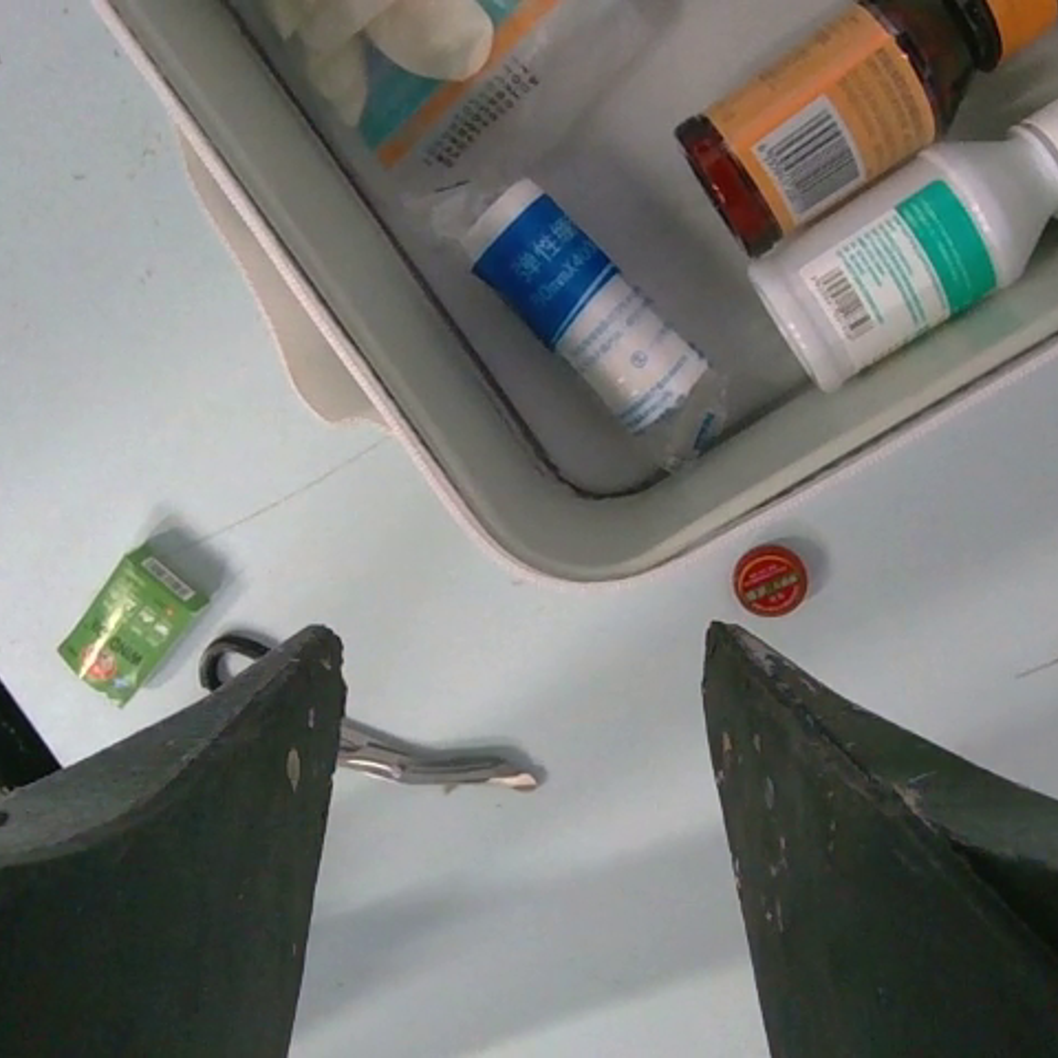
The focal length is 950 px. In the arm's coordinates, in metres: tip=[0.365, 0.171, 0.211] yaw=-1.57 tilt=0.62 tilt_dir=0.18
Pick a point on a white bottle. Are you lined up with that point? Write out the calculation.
White bottle: at (911, 254)
Going straight down, the gripper lands at: (594, 435)
Gap right in the picture ≈ 0.089 m
Gap up in the picture ≈ 0.060 m
Picture right, in the arm's axes = (cos(yaw), sin(yaw)) = (cos(-1.57), sin(-1.57)) = (0.001, -1.000)
Picture up, in the arm's axes = (-sin(yaw), cos(yaw)) = (1.000, 0.001)
Move = gap right * picture right + gap up * picture up = 0.089 * (0.001, -1.000) + 0.060 * (1.000, 0.001) = (0.060, -0.089) m
Goal = tip + move = (0.365, 0.171) + (0.060, -0.089) = (0.425, 0.082) m
Distance to move = sqrt(0.060^2 + (-0.089)^2) = 0.107 m
Lined up (within 0.02 m)? 0.107 >= 0.02, so no
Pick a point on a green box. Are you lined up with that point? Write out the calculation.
Green box: at (144, 611)
Going straight down, the gripper lands at: (594, 435)
Gap right in the picture ≈ -0.175 m
Gap up in the picture ≈ -0.073 m
Picture right, in the arm's axes = (cos(yaw), sin(yaw)) = (cos(-1.57), sin(-1.57)) = (0.001, -1.000)
Picture up, in the arm's axes = (-sin(yaw), cos(yaw)) = (1.000, 0.001)
Move = gap right * picture right + gap up * picture up = -0.175 * (0.001, -1.000) + (-0.073) * (1.000, 0.001) = (-0.073, 0.175) m
Goal = tip + move = (0.365, 0.171) + (-0.073, 0.175) = (0.292, 0.346) m
Distance to move = sqrt((-0.073)^2 + 0.175^2) = 0.190 m
Lined up (within 0.02 m)? 0.190 >= 0.02, so no
